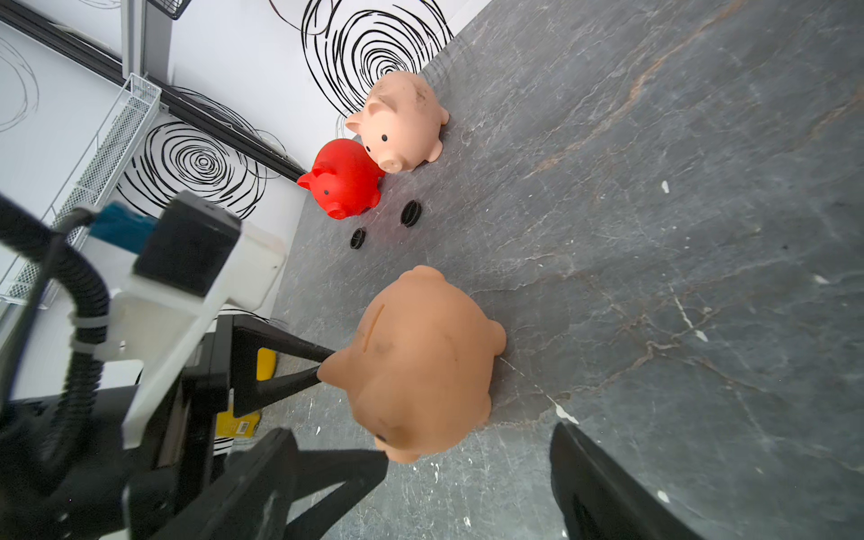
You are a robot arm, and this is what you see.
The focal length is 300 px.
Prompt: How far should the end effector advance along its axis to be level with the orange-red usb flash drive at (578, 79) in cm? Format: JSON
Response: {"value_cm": null}

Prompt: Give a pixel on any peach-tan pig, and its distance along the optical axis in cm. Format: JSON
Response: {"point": [421, 365], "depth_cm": 17.8}

